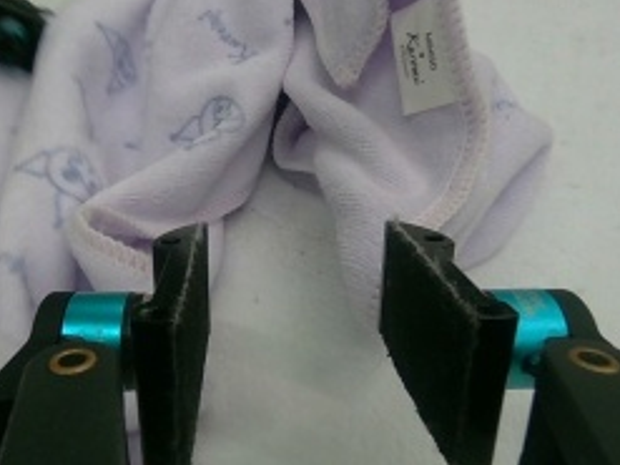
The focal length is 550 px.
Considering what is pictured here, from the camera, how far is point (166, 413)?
7.2 centimetres

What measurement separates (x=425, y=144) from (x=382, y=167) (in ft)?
0.041

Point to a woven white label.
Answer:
[427, 59]

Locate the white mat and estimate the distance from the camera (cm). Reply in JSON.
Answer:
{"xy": [312, 448], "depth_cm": 14.7}

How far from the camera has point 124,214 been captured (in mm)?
167

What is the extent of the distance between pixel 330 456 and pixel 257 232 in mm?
85

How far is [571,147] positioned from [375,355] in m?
0.118

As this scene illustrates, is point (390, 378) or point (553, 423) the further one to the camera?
point (390, 378)

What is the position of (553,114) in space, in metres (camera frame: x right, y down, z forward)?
(0.096, -0.047, 0.234)

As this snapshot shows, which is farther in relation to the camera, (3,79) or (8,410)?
(3,79)

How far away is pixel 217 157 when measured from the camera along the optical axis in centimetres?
17.5

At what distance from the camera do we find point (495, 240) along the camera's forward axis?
18.7cm

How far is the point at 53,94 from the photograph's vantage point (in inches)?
7.44

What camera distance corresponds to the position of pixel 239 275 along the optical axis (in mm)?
188

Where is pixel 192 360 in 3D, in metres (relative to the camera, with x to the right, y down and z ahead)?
(-0.018, 0.019, 0.079)

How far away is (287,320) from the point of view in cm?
17.5

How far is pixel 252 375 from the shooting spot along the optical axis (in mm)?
163

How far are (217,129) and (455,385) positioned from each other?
0.123 m

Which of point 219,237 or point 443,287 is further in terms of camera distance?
point 219,237
